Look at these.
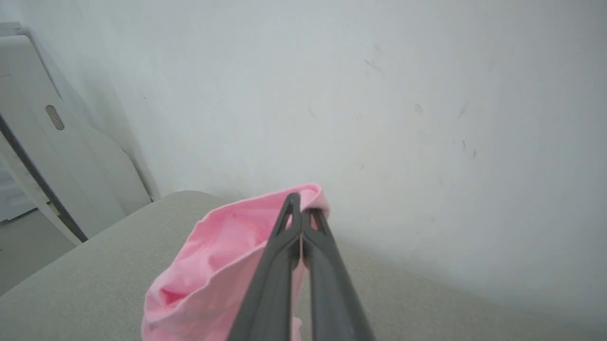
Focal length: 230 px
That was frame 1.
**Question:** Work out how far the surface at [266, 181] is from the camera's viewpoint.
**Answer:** 63.9 centimetres

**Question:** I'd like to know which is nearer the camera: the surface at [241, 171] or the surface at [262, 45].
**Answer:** the surface at [262, 45]

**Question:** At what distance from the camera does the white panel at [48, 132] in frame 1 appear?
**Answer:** 70.2 centimetres

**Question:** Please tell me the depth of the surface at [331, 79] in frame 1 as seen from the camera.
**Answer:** 41.7 centimetres

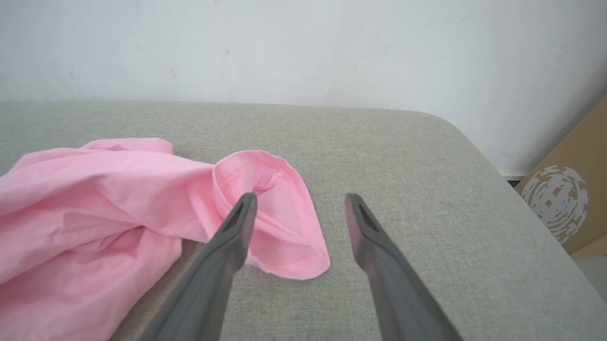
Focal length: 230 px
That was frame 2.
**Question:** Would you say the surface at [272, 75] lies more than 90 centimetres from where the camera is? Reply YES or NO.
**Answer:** NO

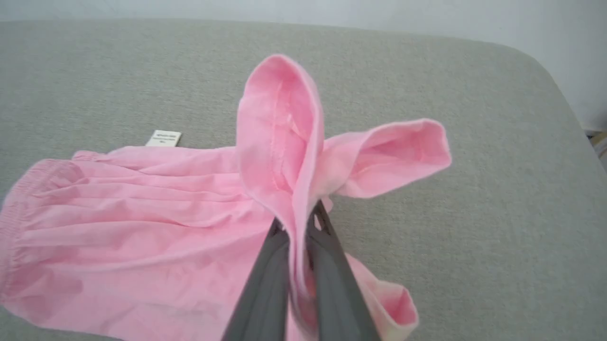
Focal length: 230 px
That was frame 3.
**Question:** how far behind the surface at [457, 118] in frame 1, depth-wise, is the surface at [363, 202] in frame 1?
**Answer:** 16.4 centimetres

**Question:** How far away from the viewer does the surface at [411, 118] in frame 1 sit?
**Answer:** 38.6 centimetres

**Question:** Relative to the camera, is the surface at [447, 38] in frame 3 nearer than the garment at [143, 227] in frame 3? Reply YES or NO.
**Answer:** NO

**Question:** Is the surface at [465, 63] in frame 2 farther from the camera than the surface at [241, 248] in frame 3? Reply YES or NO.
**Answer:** YES

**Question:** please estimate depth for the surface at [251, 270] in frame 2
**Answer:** 18.5 centimetres

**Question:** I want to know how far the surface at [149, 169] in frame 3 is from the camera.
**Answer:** 19.7 centimetres

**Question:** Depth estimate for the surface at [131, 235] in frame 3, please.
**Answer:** 17.2 centimetres

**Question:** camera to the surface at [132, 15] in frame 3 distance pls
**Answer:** 49.6 centimetres

